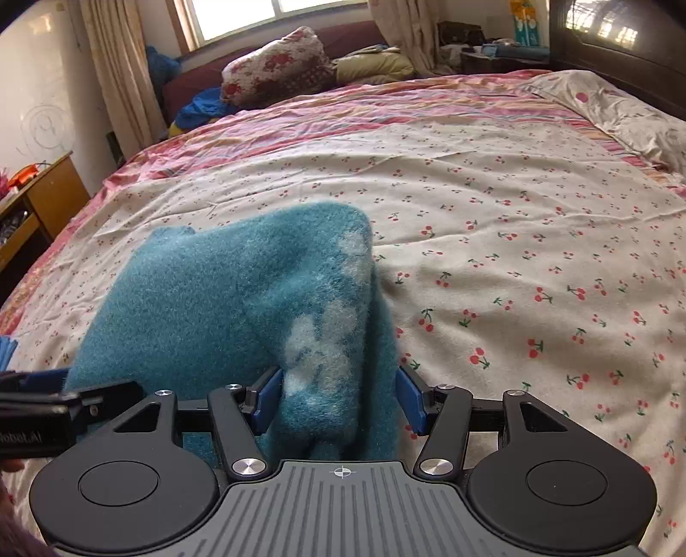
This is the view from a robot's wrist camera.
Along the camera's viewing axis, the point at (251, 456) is 6 centimetres out.
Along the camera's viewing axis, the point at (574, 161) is 36 centimetres out.
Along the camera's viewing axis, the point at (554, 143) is 44 centimetres out.
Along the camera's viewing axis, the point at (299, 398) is 13 centimetres out.
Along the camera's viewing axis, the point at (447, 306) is 22 centimetres out.
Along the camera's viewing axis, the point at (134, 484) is 4 centimetres out.
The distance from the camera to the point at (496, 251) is 25 centimetres.
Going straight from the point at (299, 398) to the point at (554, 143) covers 60 centimetres.
